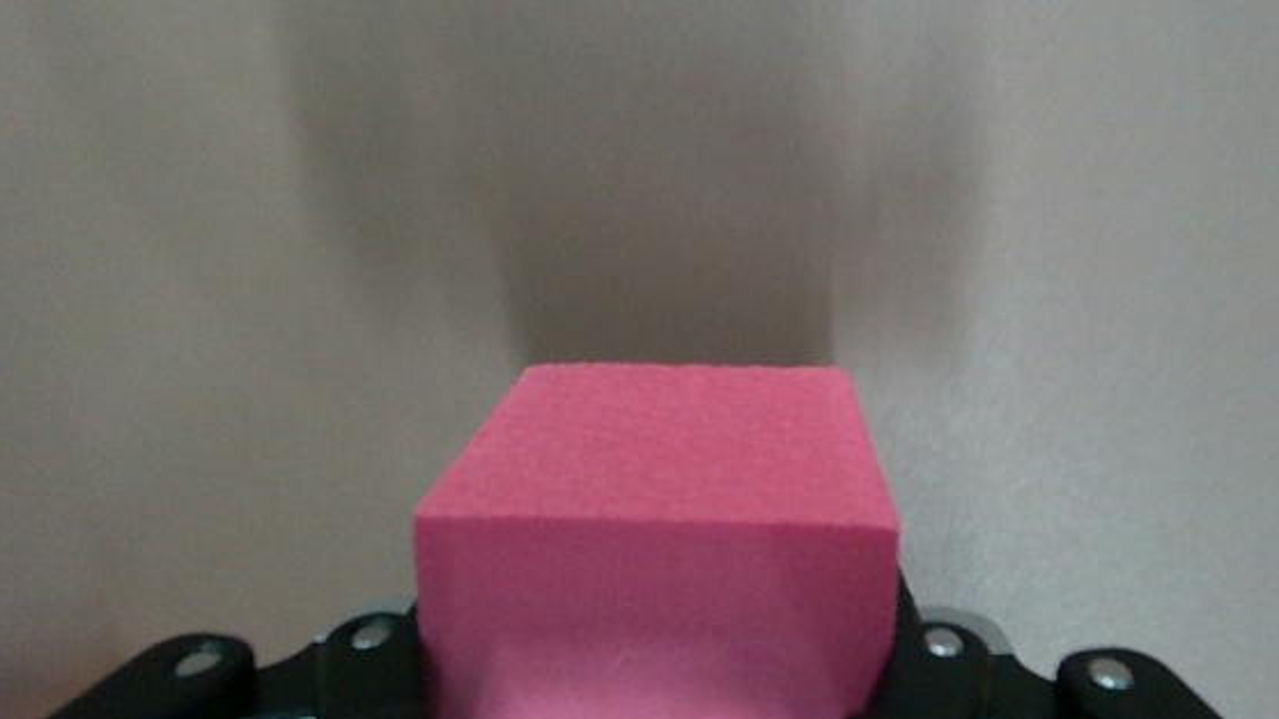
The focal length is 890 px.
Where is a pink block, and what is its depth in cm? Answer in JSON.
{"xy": [655, 554], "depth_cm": 10.6}
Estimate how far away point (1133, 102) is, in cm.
17.8
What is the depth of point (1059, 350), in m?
0.187
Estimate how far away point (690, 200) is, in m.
0.191
